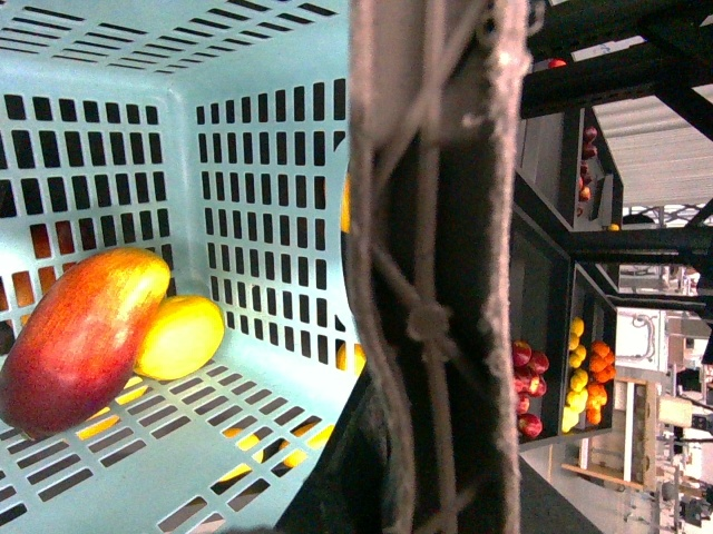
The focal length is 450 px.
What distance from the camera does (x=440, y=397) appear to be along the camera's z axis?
0.054m

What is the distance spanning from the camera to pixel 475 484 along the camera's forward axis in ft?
0.175

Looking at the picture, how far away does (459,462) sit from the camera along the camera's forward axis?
0.054m

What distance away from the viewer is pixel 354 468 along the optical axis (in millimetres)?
62

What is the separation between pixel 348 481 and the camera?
0.196 feet

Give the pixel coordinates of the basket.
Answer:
(279, 411)

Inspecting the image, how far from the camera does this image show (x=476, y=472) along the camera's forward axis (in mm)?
53
